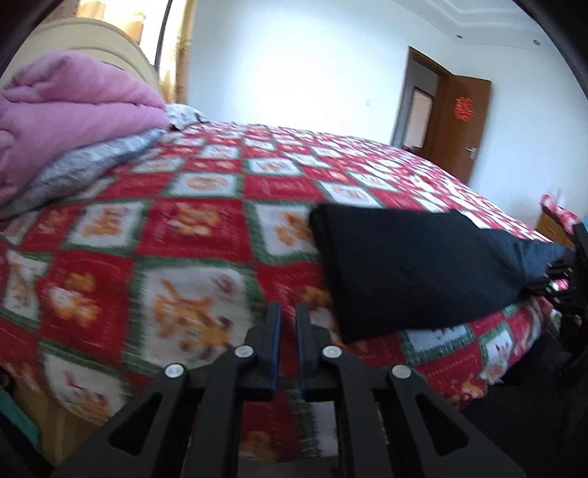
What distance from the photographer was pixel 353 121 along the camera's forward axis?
7.218ft

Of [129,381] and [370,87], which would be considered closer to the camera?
[129,381]

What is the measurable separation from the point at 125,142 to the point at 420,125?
522.7 centimetres

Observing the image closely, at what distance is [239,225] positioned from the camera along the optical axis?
195 millimetres

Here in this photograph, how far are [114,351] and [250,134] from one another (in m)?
0.816

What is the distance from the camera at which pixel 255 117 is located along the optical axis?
2010 mm

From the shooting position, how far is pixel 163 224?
17.6cm

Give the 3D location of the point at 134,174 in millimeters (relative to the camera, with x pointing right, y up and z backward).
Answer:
(-227, 114, -264)

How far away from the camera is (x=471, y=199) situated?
0.614m

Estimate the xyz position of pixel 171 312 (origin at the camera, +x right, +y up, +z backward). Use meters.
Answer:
(-0.073, -0.038, -0.124)

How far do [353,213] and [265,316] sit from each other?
0.392ft

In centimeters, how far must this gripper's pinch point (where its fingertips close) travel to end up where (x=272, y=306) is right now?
2.3

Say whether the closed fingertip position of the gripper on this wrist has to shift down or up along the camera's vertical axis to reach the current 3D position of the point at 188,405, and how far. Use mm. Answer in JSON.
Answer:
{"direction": "down", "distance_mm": 17}

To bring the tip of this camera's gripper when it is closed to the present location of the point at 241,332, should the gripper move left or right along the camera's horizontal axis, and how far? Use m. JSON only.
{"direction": "left", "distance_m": 0.027}

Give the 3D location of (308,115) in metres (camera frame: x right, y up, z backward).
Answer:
(0.229, 1.455, -2.099)

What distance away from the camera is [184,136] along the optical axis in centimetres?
56.3

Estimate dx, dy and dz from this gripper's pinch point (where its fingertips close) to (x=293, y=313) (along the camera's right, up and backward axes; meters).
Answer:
(0.004, -0.005, -0.010)

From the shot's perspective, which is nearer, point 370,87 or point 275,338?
point 275,338

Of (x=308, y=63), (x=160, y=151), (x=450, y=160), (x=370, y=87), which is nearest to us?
(x=160, y=151)

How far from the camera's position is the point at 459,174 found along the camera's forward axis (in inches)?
83.75

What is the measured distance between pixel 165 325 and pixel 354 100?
2734 mm

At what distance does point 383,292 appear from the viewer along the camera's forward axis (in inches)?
5.48

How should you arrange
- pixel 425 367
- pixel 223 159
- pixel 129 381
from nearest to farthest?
pixel 129 381 < pixel 425 367 < pixel 223 159

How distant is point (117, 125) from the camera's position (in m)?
0.272

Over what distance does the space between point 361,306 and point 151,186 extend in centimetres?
26.0

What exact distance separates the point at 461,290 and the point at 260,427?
19.0 cm
